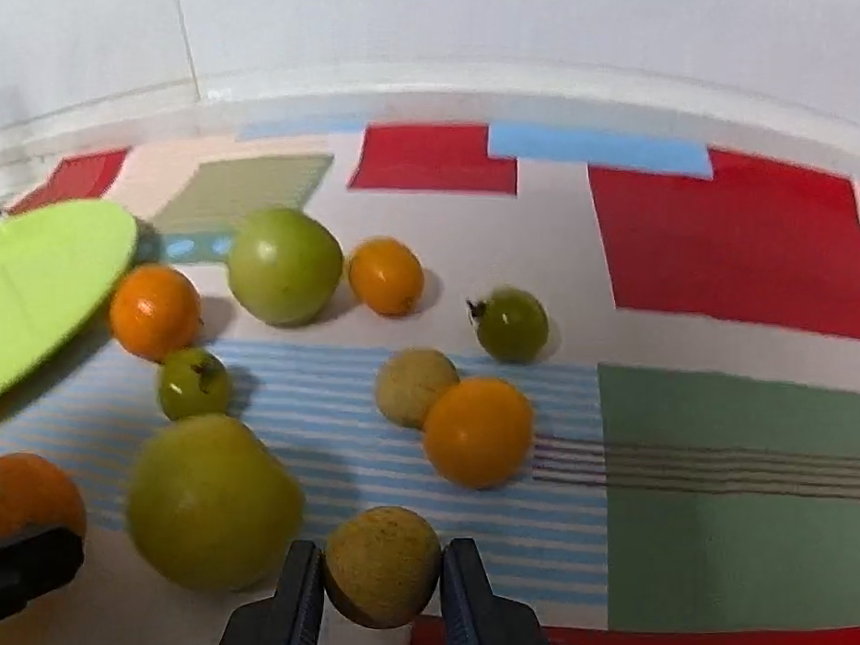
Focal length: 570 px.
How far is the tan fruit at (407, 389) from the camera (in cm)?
19.5
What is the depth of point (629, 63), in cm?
32.4
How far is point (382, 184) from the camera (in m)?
0.339
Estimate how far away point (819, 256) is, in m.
0.258
